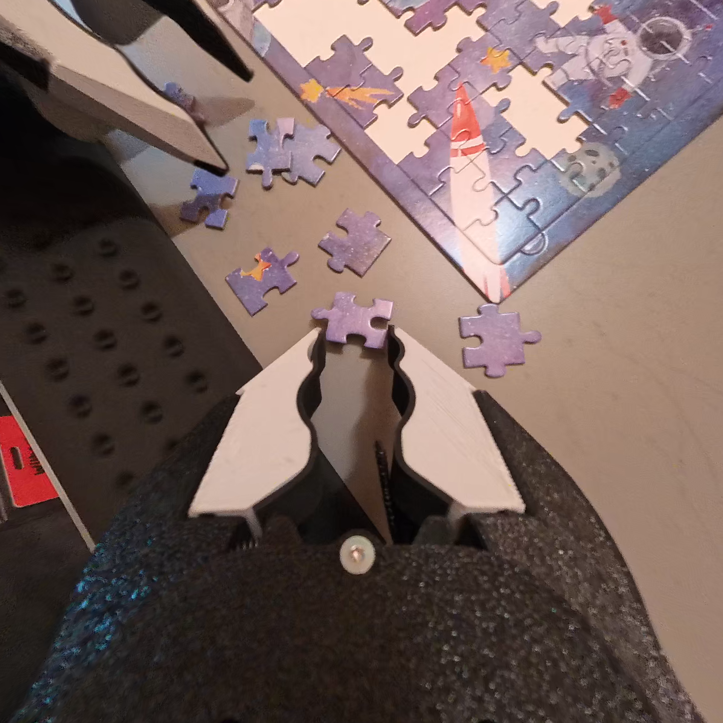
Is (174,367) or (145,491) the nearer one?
(145,491)

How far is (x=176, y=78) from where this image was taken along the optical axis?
0.608ft

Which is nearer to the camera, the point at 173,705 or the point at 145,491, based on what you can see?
the point at 173,705

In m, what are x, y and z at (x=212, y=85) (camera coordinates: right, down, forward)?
(-0.090, -0.168, 0.184)

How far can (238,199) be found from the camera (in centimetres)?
17.6

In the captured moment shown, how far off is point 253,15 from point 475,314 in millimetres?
228

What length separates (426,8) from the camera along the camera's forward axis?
18.1 centimetres

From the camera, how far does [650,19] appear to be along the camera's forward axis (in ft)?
0.57

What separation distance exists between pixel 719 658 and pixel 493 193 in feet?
0.81

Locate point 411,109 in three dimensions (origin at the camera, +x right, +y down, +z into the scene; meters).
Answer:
(0.029, -0.147, 0.177)

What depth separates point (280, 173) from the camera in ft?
0.58

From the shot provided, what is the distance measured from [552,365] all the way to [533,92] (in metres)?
0.16

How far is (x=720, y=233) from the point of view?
0.16 meters

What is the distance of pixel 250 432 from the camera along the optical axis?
0.08 m

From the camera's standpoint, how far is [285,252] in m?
0.17

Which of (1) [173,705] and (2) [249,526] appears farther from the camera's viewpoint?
(2) [249,526]

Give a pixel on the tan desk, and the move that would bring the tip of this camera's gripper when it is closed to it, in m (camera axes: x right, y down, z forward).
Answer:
(606,430), offset (0.123, 0.050, 0.000)

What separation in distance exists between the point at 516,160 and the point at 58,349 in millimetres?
254
